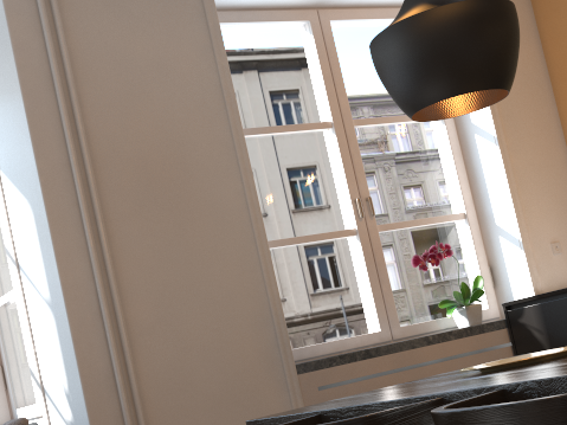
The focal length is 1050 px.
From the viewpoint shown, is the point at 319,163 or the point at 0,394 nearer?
the point at 0,394

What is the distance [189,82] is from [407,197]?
185 ft

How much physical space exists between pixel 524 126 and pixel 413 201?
5539 cm

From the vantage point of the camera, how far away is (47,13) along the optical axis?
420 cm

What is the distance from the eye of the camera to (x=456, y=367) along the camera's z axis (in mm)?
4813

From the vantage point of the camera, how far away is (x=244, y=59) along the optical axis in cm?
5450

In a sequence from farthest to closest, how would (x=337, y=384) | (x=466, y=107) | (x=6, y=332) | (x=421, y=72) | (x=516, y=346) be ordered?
(x=6, y=332), (x=516, y=346), (x=337, y=384), (x=466, y=107), (x=421, y=72)

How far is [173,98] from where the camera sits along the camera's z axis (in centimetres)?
440

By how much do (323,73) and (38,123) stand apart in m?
1.60

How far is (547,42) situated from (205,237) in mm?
2314

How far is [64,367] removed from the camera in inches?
159

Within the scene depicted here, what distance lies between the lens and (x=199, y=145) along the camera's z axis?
4.41 m

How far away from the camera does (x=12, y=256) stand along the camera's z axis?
4.38m

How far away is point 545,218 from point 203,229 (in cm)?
193

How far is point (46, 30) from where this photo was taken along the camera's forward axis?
163 inches

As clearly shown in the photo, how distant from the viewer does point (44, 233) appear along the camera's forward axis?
4038mm

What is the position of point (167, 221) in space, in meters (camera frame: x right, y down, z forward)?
(-0.47, 0.04, 4.25)

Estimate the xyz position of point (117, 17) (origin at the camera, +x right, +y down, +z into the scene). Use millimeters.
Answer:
(-685, -801, 4363)

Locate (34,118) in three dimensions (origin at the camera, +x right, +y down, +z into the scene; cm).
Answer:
(-97, -36, 407)

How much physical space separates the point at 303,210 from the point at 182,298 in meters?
49.2

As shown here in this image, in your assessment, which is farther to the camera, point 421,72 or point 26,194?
point 26,194

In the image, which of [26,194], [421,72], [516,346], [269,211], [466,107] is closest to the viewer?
[421,72]

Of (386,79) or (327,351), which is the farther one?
(327,351)
